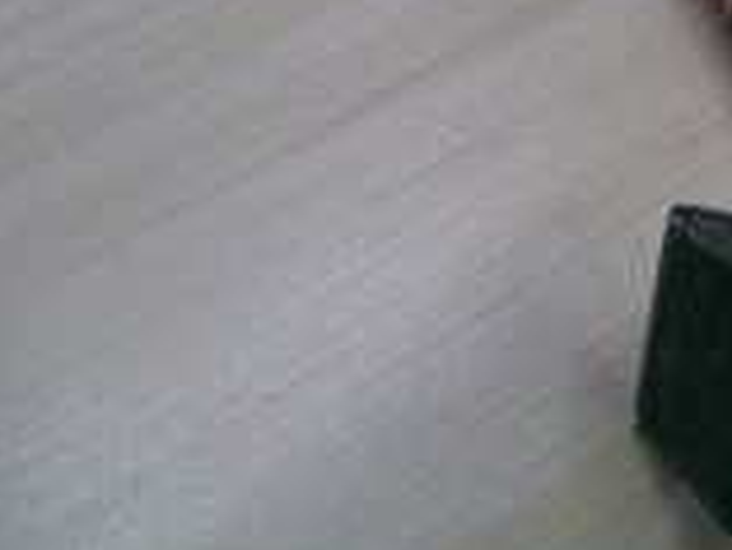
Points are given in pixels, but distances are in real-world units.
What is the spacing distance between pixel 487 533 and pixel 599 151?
0.048 metres

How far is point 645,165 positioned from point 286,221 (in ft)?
0.142

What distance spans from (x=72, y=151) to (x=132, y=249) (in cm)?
1.4

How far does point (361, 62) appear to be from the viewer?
4.92 inches

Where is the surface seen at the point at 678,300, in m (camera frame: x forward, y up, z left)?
(0.093, -0.002, -0.026)

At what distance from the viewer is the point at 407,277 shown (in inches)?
4.49

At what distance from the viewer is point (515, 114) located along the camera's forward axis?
0.126 meters

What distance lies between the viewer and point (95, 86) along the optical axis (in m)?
0.117

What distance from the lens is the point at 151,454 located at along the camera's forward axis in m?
0.100

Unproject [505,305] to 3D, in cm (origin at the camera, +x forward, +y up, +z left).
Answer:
(11.5, -0.3, -1.4)

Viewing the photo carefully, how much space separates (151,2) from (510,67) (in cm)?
4.5

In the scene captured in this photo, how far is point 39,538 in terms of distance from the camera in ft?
0.311

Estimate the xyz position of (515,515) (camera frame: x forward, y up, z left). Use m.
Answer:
(0.106, -0.023, -0.014)

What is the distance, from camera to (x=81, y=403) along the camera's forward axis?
0.332 feet

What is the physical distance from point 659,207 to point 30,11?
0.078 metres

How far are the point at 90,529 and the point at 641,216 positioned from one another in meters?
0.070

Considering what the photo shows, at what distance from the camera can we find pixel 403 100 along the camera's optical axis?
0.406ft

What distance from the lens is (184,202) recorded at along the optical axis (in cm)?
11.3
